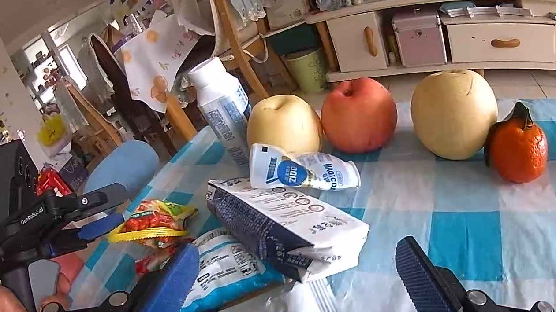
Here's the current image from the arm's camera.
which way would the yellow bag seen at (153, 223) have to go, left or right, to be in the middle of the frame horizontally?
right
Which way along the image's horizontal axis does the blue-white pouch seen at (226, 273) need to go to meet the red apple? Reply with left or right.
right
Is the red apple too wide to fit between gripper fingers that open to 200 millimetres?
no
From the camera's point of view, does the dark blue carton seen at (288, 229) need to move closer or farther to get to the yellow bag seen at (153, 223)?
farther
Can you tell me if the yellow bag seen at (153, 223) is right or left of the small Magicday pouch seen at (301, 170) in this shot?
left
